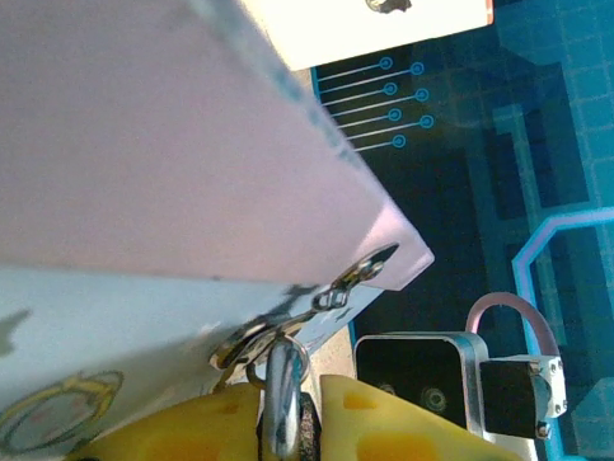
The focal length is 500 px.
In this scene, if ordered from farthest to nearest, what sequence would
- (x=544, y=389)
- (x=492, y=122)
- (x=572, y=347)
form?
(x=492, y=122)
(x=572, y=347)
(x=544, y=389)

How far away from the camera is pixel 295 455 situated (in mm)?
63

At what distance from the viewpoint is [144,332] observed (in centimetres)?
6.1

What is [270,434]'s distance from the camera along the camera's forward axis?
2.49 inches

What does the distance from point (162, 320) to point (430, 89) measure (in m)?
0.66

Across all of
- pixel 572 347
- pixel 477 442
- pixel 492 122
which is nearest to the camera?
pixel 477 442

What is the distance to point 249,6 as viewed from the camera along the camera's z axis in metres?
0.44

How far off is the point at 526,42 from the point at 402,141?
193mm

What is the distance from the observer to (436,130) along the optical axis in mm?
654

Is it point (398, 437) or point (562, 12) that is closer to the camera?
point (398, 437)

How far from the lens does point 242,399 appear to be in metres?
0.08

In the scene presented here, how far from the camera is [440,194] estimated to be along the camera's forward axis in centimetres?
64.8

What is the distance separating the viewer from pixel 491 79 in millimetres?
638

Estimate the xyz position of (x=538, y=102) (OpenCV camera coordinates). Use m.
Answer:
(0.284, -0.158, 0.620)

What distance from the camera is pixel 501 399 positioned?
0.539 ft

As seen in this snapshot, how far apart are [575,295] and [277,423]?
0.62 m

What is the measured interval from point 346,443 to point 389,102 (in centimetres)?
64.9

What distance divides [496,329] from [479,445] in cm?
59.6

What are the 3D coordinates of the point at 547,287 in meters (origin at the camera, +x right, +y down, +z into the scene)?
(0.287, 0.068, 0.605)

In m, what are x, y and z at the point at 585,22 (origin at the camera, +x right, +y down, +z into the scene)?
(0.337, -0.253, 0.610)

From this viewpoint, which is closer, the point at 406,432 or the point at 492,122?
the point at 406,432
